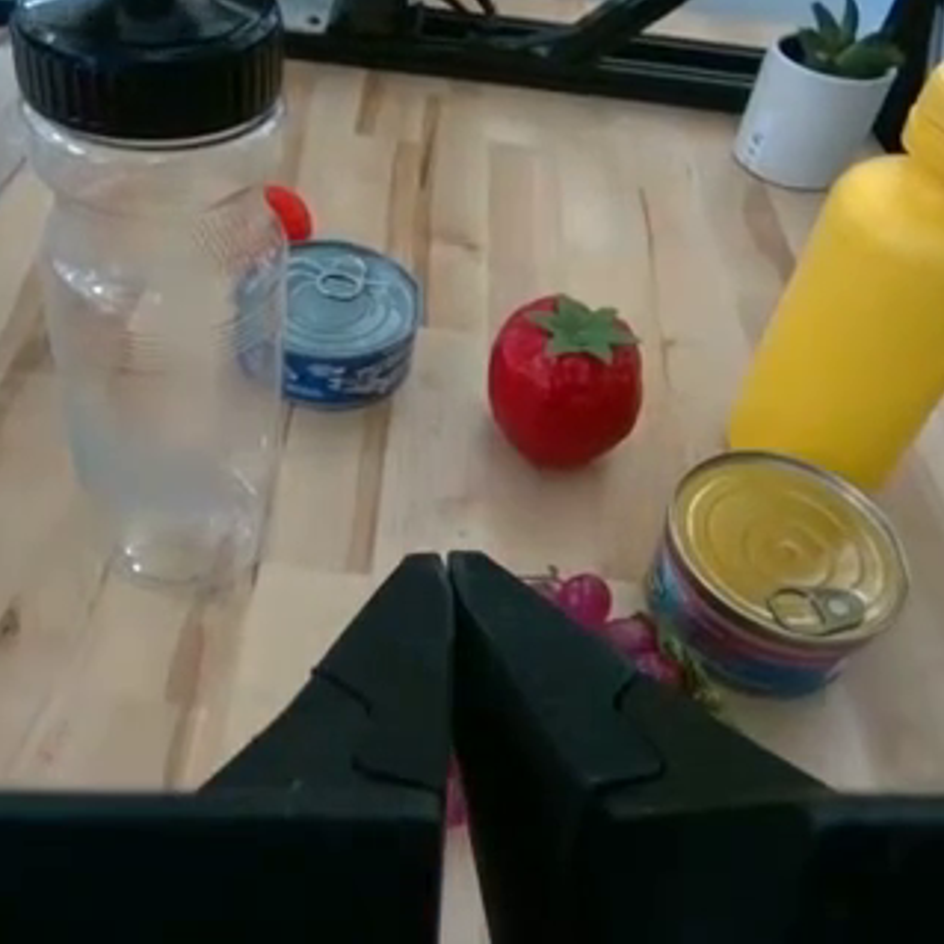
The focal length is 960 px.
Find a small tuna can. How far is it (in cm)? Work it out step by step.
Position in the image: (776, 578)
Edges: (683, 479), (855, 650)
Size in the image = sqrt((855 - 683)^2 + (650 - 479)^2) = 243 px
True size ≈ 8.1 cm
Depth = focal length * true size / size in the image = 960 * 8.1 / 243 = 32.0 cm
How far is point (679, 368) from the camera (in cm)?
47.3
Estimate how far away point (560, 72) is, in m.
0.675
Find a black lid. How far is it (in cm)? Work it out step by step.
Position in the image: (146, 28)
Edges: (13, 22), (279, 22)
Size in the image = 279 - 13 = 266 px
True size ≈ 6.2 cm
Depth = focal length * true size / size in the image = 960 * 6.2 / 266 = 22.4 cm
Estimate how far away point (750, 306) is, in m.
0.515
